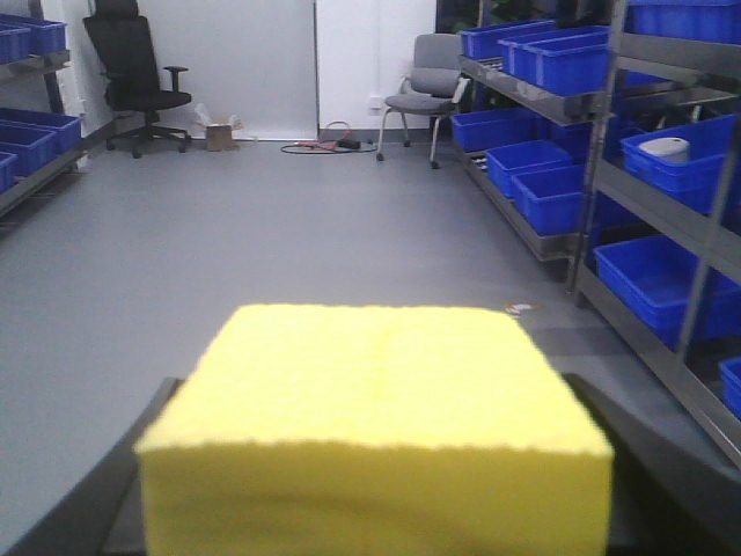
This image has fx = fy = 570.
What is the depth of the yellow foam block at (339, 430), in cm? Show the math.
True size ≈ 5.9 cm
Endpoints: (148, 430), (599, 430)
Apparent size = 599 − 148 = 451 px
Distance from the camera = focal length × true size / apparent size = 570 × 5.9 / 451 = 7.5 cm
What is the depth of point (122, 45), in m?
4.20
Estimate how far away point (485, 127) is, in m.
3.58
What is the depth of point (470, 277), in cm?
237.1
